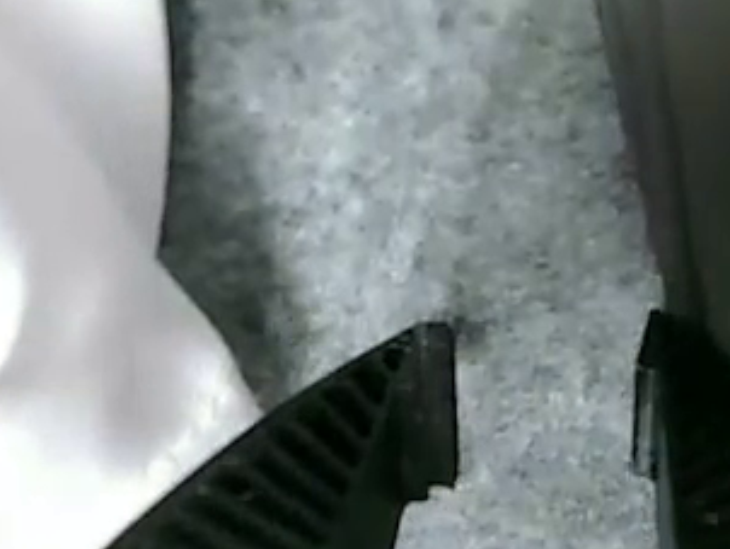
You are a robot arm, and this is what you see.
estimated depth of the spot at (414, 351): 12.4 centimeters
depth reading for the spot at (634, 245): 12.3 centimeters
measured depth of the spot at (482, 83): 11.4 centimeters
